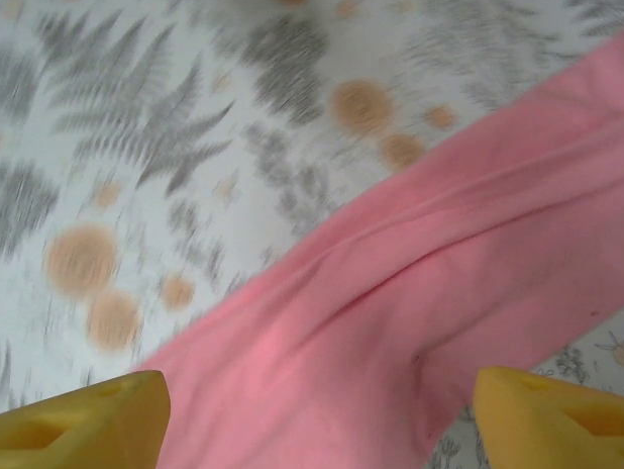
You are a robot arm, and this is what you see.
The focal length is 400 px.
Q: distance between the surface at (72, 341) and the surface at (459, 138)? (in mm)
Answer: roughly 261 mm
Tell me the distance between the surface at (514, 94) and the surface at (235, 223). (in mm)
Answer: roughly 207 mm
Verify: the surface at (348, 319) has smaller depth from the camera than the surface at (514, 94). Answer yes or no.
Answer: yes
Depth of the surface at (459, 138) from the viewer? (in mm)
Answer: roughly 256 mm
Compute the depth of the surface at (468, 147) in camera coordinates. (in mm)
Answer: roughly 255 mm
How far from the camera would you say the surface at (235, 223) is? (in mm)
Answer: roughly 235 mm
